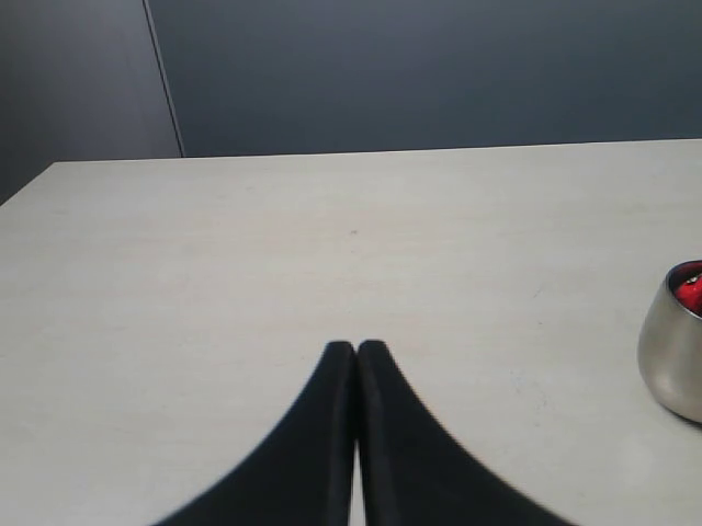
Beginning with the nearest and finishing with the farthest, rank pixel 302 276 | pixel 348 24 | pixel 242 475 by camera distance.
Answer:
pixel 242 475 → pixel 302 276 → pixel 348 24

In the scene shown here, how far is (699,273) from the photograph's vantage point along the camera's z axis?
14.24 inches

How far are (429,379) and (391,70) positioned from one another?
65.4 cm

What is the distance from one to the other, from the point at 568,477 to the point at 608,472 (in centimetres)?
2.3

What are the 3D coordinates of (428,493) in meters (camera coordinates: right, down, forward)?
(0.009, 0.030, 0.064)

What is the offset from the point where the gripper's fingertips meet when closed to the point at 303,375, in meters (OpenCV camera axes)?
(-0.034, 0.065, 0.264)

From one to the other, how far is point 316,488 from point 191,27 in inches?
36.39

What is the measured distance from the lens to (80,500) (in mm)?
310

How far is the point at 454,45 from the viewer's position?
2.894 ft

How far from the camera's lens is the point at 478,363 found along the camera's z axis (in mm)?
386

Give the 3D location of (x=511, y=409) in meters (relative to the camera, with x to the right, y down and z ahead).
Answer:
(0.105, 0.110, 0.350)

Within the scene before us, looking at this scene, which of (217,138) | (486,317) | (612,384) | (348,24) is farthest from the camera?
(217,138)

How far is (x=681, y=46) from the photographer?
0.876m

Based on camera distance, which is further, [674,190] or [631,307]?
[674,190]

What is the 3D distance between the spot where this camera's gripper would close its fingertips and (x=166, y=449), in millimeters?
265

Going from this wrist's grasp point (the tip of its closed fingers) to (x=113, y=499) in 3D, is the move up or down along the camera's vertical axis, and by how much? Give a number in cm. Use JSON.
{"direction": "down", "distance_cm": 11.6}

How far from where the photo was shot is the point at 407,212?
58.2 cm

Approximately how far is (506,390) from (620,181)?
1.204ft

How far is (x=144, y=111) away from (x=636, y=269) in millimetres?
820

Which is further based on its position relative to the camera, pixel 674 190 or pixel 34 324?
pixel 674 190

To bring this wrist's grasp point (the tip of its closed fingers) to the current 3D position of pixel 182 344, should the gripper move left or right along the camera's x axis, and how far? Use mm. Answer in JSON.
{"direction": "left", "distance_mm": 130}

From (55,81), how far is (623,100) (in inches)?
38.15

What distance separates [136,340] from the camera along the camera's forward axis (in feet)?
1.398

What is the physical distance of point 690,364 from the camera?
31.4 centimetres

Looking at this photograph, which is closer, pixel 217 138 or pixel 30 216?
pixel 30 216

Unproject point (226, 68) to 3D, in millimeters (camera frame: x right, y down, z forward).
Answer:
(-206, -286, 911)

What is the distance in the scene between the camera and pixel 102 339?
1.411ft
